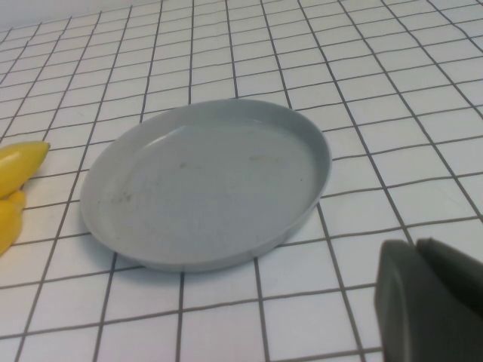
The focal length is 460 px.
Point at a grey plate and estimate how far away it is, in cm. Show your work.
Location: (208, 184)
Endpoints: (82, 213), (331, 159)
Span in the image = sqrt((331 - 82)^2 + (213 - 159)^2) = 255 px
Actual span ≈ 18.6 cm
Depth = focal length * actual span / span in the image = 460 * 18.6 / 255 = 33.6 cm
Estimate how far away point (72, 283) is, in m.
0.31
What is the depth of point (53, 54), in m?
0.61
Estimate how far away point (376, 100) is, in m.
0.41
